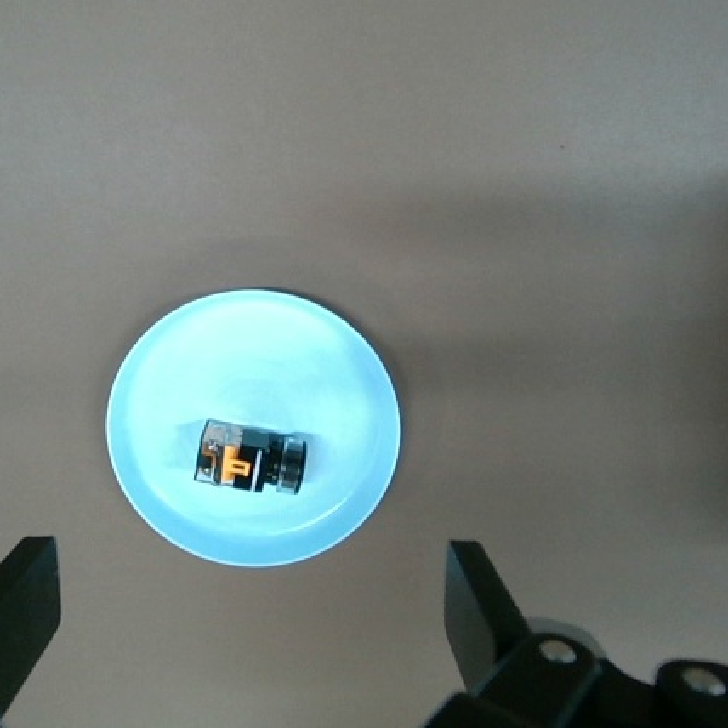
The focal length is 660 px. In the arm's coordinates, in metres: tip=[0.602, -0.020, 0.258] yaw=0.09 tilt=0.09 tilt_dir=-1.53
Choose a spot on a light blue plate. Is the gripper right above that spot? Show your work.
Light blue plate: pixel (271, 361)
Going straight down, the gripper lands at: (278, 352)
Offset right in the image ≈ -0.005 m
Offset up in the image ≈ -0.006 m
Image right, in the arm's axes = (cos(yaw), sin(yaw)) = (cos(0.09), sin(0.09)) = (0.996, 0.090)
Image up, in the arm's axes = (-sin(yaw), cos(yaw)) = (-0.090, 0.996)
Move = offset right × image right + offset up × image up = -0.005 × (0.996, 0.090) + (-0.006) × (-0.090, 0.996) = (-0.004, -0.006) m
Goal = tip + move = (0.602, -0.020) + (-0.004, -0.006) = (0.598, -0.026) m
Length of the move = √((-0.004)² + (-0.006)²) = 0.007 m
Lined up (within 0.02 m)? 0.007 < 0.02, so yes
